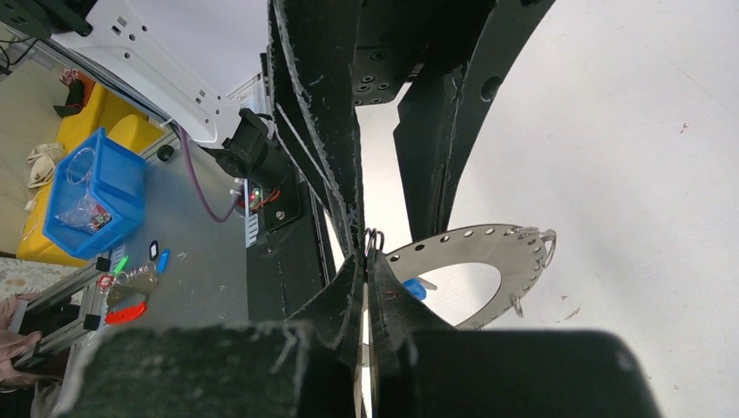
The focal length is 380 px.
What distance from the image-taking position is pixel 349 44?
106 mm

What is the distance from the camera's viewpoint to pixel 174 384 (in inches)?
1.19

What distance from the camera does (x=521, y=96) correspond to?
472mm

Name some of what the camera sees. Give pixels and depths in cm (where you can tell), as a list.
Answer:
- blue bin [91, 205]: 76.0 cm
- flat grey metal keyring [475, 246]

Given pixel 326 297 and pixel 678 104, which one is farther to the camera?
pixel 678 104

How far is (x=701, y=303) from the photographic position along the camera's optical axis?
0.306m

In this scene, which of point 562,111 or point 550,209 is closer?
point 550,209

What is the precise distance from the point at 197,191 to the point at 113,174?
23.7cm

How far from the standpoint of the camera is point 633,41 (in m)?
0.430

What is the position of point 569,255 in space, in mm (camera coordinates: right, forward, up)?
(197, 370, -43)

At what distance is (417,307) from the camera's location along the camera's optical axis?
0.088 m

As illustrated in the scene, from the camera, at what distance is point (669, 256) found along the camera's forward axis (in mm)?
330

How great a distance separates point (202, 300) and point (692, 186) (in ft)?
2.110

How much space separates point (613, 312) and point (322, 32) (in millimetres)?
354

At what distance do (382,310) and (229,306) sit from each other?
0.538 metres

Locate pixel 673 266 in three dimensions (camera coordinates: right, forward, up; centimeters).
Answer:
(26.5, 32.5, -4.8)

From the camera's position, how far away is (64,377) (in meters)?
0.714

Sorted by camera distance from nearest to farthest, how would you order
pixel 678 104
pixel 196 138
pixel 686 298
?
pixel 686 298 → pixel 678 104 → pixel 196 138
